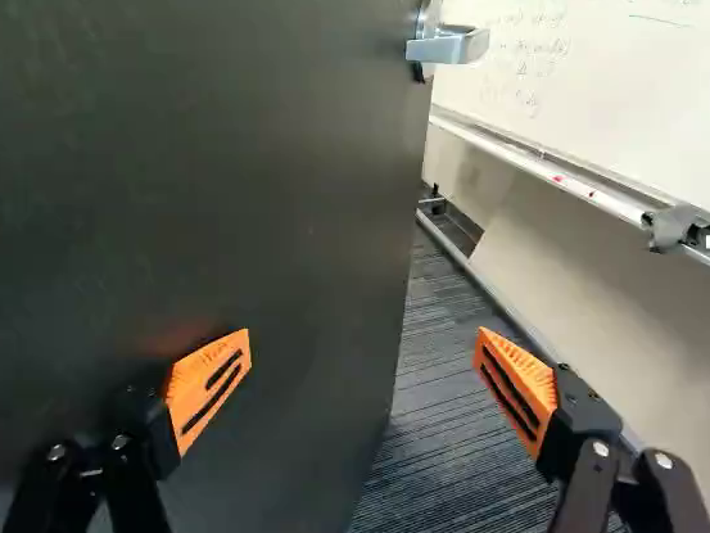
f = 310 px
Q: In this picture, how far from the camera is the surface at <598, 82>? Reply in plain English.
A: 74.0 centimeters.
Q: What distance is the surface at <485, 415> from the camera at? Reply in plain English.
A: Estimated at 99.5 centimeters.
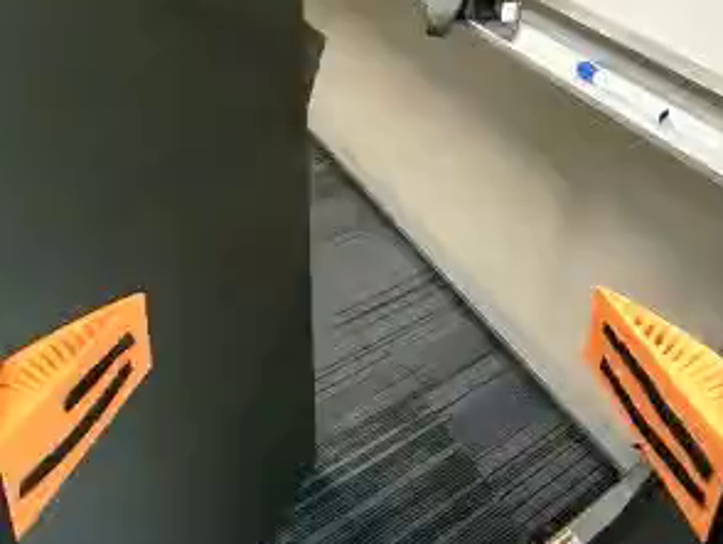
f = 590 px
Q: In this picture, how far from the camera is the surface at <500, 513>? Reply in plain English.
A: 100.6 centimeters.
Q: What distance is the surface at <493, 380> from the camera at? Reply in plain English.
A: Estimated at 116.0 centimeters.
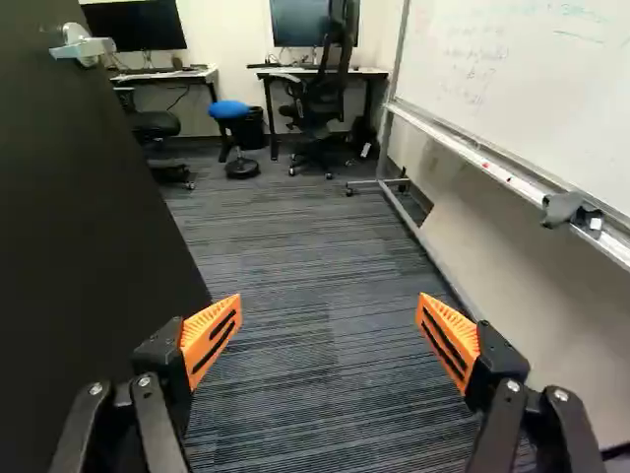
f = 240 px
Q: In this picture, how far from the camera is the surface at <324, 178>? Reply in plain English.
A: 222.7 centimeters.
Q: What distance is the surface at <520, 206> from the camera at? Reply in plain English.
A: Estimated at 88.5 centimeters.
